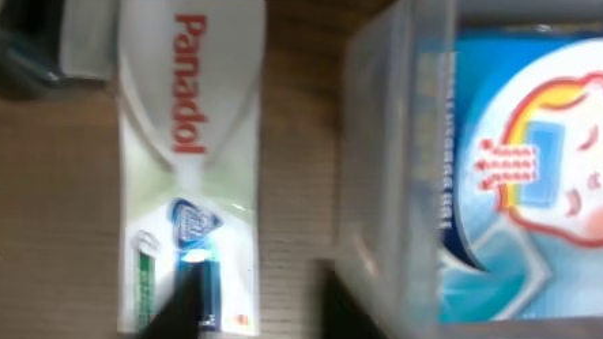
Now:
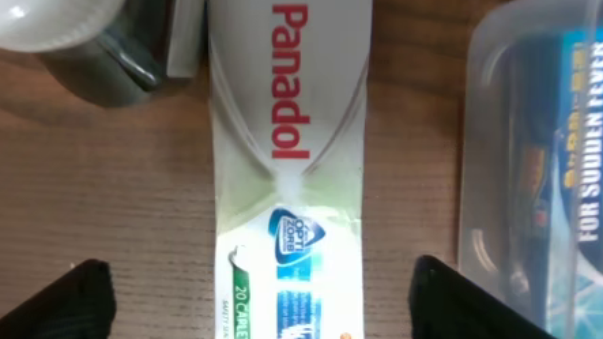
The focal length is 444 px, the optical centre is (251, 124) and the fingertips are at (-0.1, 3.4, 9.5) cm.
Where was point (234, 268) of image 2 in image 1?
[140, 254]
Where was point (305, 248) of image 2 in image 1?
[204, 235]
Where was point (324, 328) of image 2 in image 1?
[223, 310]
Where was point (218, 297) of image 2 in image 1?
[125, 281]
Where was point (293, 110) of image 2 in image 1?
[192, 110]
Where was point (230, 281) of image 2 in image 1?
[136, 267]
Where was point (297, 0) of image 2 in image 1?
[197, 11]
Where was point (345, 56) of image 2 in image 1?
[238, 62]
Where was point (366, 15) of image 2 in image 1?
[258, 26]
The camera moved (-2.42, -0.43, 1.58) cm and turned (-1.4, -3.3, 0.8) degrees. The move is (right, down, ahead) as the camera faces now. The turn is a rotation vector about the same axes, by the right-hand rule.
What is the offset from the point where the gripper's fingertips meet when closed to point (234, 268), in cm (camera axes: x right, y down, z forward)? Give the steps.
Match in image 1: (140, 254)
Lens distortion: small
With the camera's turn undone = (140, 254) rotated by (1.4, 3.3, -0.8) degrees = (169, 242)
Shift in x = 169 − 234 = -65 px
Pixels from centre = 169 − 251 = -82 px
Depth = (focal length × move right − pixels from centre × move ahead) / shift = (444 × (-2.42) − (-82) × 1.58) / (-65) = (-1074.48 − (-129.56)) / (-65) = -944.92 / (-65) = 14.5 cm
Right of the camera = (x − centre x) × depth / focal length = (234 − 251) × 14.5 / 444 = -0.6 cm
Down from the camera = (y − centre y) × depth / focal length = (268 − 124) × 14.5 / 444 = 4.7 cm
From the fingertips = (right, down, depth) − fingertips = (-0.6, 4.7, 14.5) − (-0.1, 3.4, 9.5) = (-0.5, 1.3, 5.0) cm
Between the fingers? no
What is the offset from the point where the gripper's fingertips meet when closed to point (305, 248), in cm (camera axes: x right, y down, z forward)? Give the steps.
Match in image 1: (204, 235)
Lens distortion: small
With the camera's turn undone = (204, 235) rotated by (1.4, 3.3, -0.8) degrees = (231, 224)
Shift in x = 231 − 305 = -74 px
Pixels from centre = 231 − 251 = -20 px
Depth = (focal length × move right − pixels from centre × move ahead) / shift = (444 × (-2.42) − (-20) × 1.58) / (-74) = (-1074.48 − (-31.6)) / (-74) = -1042.88 / (-74) = 14.1 cm
Right of the camera = (x − centre x) × depth / focal length = (305 − 251) × 14.1 / 444 = 1.7 cm
Down from the camera = (y − centre y) × depth / focal length = (248 − 124) × 14.1 / 444 = 3.9 cm
From the fingertips = (right, down, depth) − fingertips = (1.7, 3.9, 14.1) − (-0.1, 3.4, 9.5) = (1.8, 0.5, 4.6) cm
Between the fingers? no
